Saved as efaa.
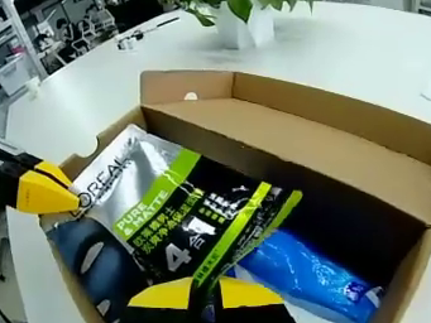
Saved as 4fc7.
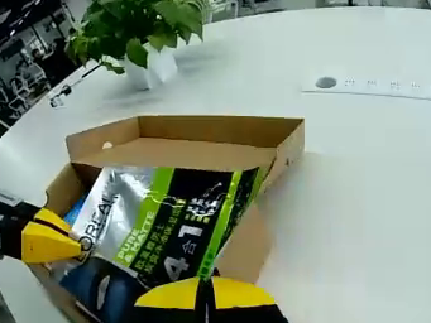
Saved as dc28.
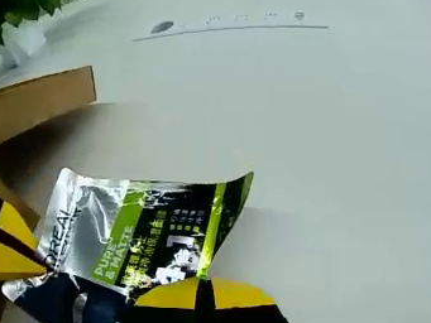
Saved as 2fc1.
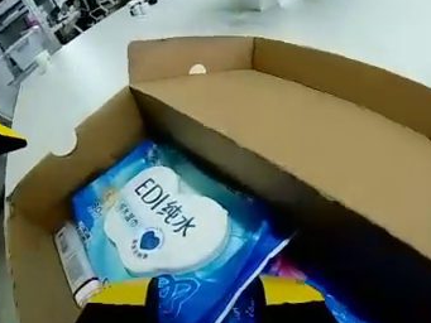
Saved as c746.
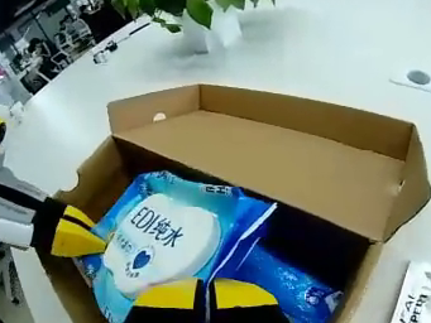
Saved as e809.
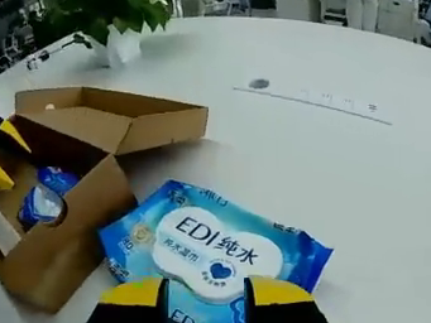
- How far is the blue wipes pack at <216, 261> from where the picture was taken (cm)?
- Somewhere near 19.2cm.
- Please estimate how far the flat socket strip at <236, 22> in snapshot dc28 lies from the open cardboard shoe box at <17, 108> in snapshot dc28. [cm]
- Estimated: 29.9cm.
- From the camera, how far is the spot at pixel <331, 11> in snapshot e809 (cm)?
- Looks like 240.3cm.
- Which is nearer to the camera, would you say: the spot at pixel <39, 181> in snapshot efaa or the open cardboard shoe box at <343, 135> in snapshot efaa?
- Looks like the spot at pixel <39, 181> in snapshot efaa.
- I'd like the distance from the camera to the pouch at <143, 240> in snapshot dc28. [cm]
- I'd say 15.5cm.
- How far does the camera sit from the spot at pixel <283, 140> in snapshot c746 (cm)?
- The depth is 27.0cm.
